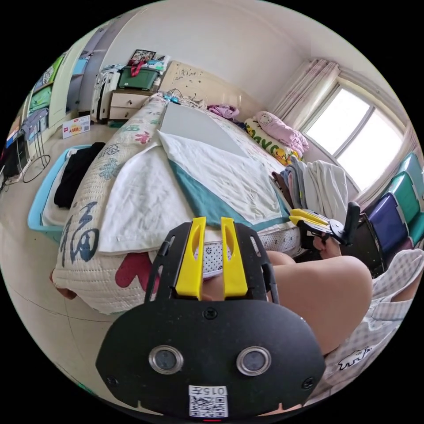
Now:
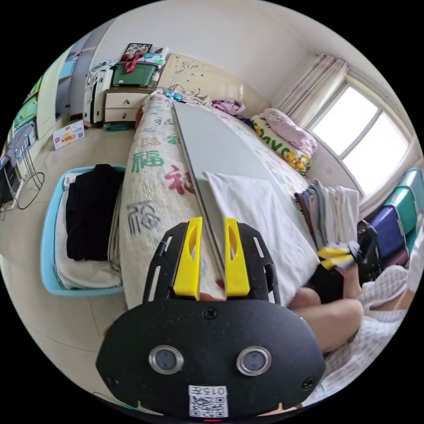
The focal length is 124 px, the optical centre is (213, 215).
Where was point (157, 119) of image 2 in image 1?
[149, 111]
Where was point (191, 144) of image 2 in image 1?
[167, 124]
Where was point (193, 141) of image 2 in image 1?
[170, 122]
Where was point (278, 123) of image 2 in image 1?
[268, 124]
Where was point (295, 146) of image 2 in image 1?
[284, 144]
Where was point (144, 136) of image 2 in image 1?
[133, 120]
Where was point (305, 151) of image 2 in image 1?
[295, 148]
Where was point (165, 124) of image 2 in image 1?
[153, 114]
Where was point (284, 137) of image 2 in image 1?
[274, 135]
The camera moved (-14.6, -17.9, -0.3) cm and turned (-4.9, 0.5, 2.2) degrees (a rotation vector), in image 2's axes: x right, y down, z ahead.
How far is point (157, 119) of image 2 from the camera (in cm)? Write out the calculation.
Match in image 1: (149, 111)
Lens distortion: too large to triangulate
Depth ≈ 50.4 cm
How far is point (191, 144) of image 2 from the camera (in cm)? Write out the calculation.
Match in image 1: (167, 124)
Lens distortion: too large to triangulate
Depth ≈ 41.5 cm
